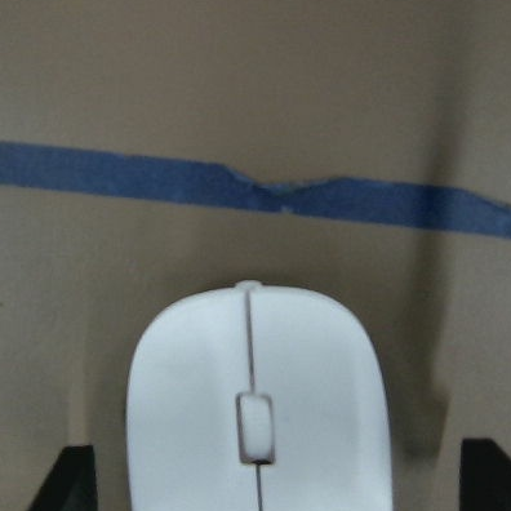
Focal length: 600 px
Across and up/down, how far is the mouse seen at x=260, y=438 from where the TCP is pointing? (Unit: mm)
5 left, 20 up

